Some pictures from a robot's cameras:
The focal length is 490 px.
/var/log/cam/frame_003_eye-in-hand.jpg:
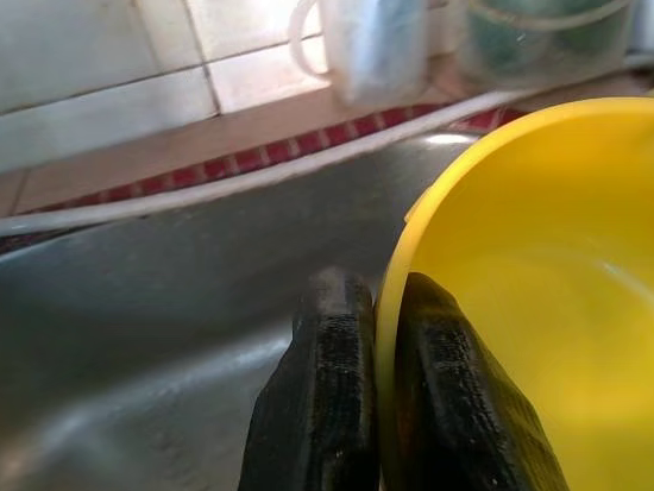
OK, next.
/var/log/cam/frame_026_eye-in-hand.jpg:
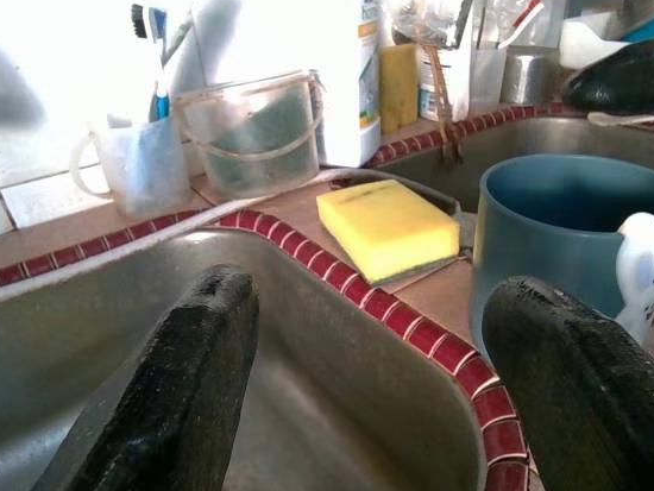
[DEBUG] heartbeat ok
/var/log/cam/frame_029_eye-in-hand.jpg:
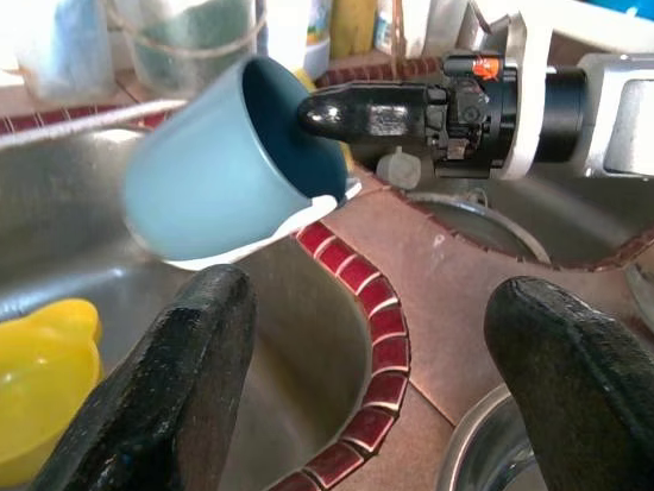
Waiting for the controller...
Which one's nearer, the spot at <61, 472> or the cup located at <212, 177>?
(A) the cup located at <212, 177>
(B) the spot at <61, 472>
(B)
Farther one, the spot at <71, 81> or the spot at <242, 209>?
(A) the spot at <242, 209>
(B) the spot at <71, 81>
(B)
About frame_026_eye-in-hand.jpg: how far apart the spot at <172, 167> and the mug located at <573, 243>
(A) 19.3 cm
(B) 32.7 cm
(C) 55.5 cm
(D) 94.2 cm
(B)
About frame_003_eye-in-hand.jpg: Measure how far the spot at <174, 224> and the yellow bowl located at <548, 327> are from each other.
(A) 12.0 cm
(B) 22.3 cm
(B)
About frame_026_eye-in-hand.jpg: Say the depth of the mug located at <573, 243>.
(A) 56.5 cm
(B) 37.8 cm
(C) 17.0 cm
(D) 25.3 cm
(C)
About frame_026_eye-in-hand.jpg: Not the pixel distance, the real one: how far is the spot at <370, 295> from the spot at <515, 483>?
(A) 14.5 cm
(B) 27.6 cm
(A)
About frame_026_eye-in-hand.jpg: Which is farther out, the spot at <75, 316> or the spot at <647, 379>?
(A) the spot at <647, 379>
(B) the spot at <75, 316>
(B)
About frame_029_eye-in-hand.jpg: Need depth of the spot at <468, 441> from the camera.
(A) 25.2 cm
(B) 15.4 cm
(B)
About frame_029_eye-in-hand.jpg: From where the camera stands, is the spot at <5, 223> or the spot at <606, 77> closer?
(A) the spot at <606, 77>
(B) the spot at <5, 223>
(A)
